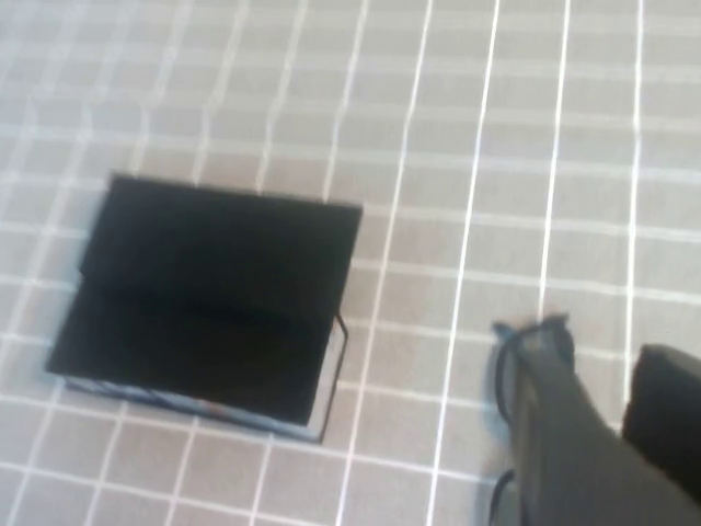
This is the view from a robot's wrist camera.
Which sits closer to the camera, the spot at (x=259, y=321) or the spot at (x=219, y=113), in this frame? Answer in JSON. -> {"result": "spot at (x=259, y=321)"}
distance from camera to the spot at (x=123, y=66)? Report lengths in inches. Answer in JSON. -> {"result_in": 21.4}
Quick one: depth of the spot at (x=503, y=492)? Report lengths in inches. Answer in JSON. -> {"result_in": 14.4}
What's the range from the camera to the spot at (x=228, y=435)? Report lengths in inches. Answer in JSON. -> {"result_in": 15.9}
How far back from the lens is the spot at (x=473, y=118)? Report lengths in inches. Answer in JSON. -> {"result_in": 18.2}
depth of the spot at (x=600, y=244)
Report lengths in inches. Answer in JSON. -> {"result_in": 16.2}
